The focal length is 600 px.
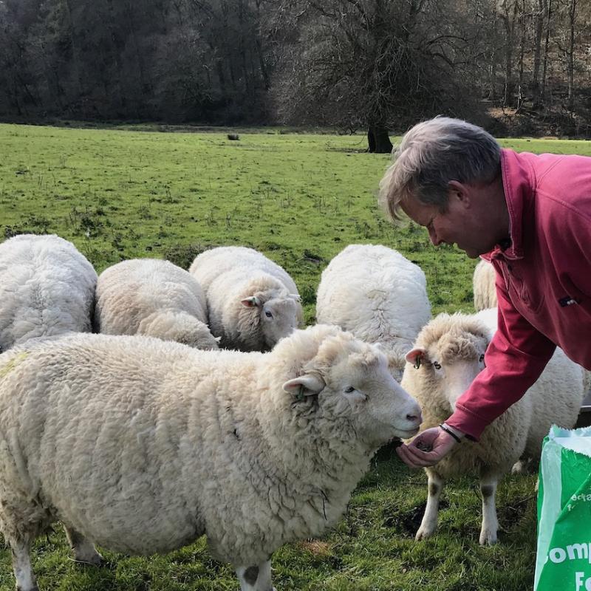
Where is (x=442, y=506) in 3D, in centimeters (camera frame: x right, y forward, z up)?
(110, 450, -159)

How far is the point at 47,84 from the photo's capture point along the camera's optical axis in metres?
65.0

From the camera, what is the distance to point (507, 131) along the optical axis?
41938 mm

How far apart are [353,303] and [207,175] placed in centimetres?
1329

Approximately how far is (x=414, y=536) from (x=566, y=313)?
2.62m

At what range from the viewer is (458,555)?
12.8 ft

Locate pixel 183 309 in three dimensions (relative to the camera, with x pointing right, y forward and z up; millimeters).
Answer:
(-1164, 6215, -142)

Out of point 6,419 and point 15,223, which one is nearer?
point 6,419

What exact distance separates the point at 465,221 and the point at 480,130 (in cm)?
33

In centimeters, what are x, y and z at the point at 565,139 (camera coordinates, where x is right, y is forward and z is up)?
(1695, 3750, 976)

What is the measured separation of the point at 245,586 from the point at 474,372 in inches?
74.8

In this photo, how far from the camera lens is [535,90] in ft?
157

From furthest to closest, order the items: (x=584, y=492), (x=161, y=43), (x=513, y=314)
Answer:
(x=161, y=43) → (x=513, y=314) → (x=584, y=492)

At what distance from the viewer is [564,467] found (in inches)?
82.3

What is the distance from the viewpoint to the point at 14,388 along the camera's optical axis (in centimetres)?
331

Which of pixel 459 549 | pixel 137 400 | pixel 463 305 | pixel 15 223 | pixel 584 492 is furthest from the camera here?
pixel 15 223

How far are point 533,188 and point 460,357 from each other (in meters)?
2.12

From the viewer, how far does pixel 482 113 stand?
34000 mm

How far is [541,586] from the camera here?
2.05 metres

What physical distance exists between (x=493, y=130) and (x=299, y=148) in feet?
62.5

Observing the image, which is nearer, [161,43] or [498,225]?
[498,225]

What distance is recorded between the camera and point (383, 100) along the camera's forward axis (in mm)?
30547

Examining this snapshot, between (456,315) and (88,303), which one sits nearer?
(456,315)
